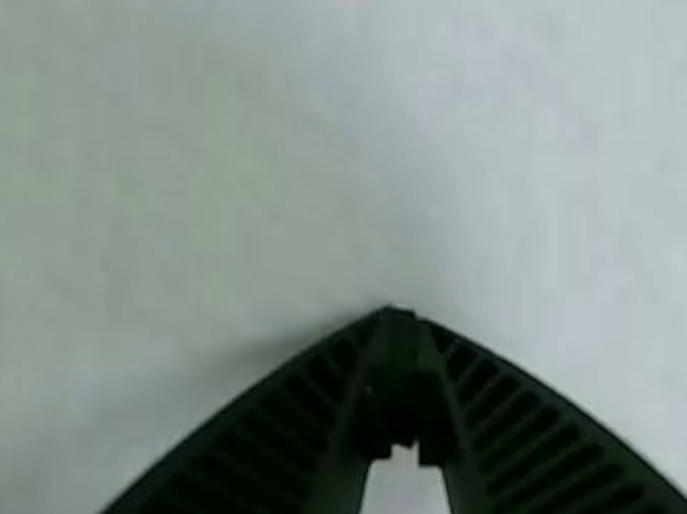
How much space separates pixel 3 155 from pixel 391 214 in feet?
0.17

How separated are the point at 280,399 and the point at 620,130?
56 millimetres

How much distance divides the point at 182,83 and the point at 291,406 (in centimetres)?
4.5

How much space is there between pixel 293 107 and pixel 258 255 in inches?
0.81

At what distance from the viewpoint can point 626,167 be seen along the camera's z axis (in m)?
0.12

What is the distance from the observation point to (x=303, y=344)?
130 mm

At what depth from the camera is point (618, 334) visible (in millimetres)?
125

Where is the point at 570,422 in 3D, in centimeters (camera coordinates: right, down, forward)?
(2.5, 1.8, 10.1)

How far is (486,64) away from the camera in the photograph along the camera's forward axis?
4.69 inches

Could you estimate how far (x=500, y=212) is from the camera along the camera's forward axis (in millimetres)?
123

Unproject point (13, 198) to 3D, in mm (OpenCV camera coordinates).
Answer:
(-43, -8, 128)

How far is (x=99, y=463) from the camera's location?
136 millimetres

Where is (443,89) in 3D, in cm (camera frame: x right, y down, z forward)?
(1.3, -2.2, 12.0)

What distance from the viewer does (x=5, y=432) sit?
0.14 meters

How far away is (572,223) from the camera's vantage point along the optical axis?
123 millimetres

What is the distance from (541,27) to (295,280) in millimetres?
47

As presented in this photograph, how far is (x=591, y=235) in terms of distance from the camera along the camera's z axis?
0.402ft

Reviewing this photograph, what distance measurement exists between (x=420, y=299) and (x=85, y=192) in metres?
0.05
